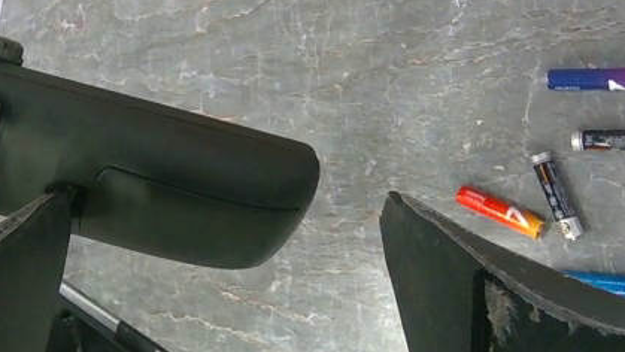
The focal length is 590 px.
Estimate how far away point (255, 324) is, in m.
0.391
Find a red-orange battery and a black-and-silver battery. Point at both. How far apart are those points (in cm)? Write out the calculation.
Red-orange battery: pixel (491, 206), depth ≈ 29.3 cm
Black-and-silver battery: pixel (560, 205), depth ≈ 27.4 cm
Difference across the image ≈ 2.4 cm
Depth difference = 29.3 - 27.4 = 1.9 cm
Straight-line distance = √(difference across the image² + depth difference²) = √(2.4² + 1.9²) = 3.1 cm
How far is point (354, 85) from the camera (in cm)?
35.7
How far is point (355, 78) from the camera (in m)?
0.357
